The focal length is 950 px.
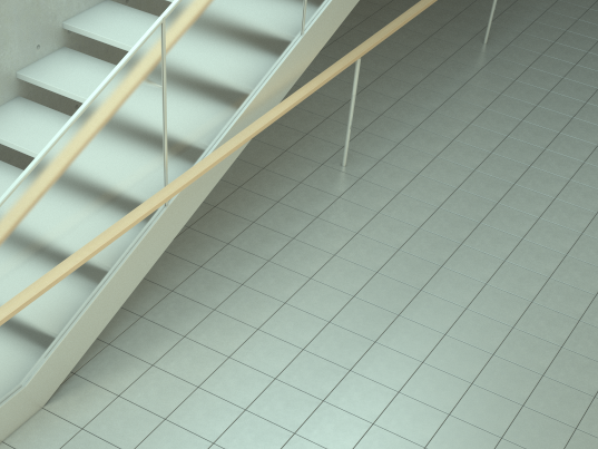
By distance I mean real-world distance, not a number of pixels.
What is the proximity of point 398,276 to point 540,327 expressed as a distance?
3.20 feet

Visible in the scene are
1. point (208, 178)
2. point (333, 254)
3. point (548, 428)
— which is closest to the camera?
point (548, 428)

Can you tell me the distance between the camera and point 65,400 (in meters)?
5.19

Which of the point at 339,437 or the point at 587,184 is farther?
the point at 587,184

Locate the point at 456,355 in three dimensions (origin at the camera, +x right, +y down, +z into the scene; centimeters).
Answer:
(96, 78, 581)

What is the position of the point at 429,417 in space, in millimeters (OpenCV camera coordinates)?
(745, 1065, 5332)

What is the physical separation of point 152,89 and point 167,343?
1420mm

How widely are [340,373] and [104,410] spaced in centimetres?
140

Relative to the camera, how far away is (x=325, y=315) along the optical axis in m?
6.03

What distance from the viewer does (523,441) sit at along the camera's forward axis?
5229 millimetres

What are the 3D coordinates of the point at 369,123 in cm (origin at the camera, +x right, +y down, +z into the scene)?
(55, -76, 817)

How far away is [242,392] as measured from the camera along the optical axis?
5371 millimetres

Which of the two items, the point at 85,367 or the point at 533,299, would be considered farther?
the point at 533,299

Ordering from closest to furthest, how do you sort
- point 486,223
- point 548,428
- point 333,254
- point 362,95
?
point 548,428
point 333,254
point 486,223
point 362,95

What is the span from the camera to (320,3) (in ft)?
21.8

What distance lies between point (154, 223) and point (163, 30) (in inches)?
40.8

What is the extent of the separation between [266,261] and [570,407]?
219cm

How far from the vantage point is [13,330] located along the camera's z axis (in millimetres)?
4751

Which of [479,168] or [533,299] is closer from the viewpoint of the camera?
[533,299]

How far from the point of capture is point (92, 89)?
6469 millimetres

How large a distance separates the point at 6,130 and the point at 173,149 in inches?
52.7

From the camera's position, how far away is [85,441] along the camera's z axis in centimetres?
494

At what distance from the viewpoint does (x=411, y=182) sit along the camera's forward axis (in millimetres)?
7457
